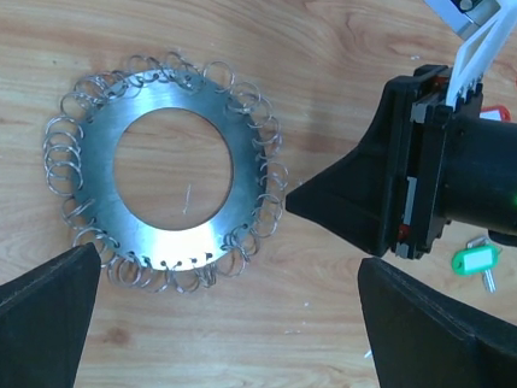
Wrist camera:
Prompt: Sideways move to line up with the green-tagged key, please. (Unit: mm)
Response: Right 220mm.

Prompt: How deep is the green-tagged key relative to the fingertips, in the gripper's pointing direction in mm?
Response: Approx. 152mm.

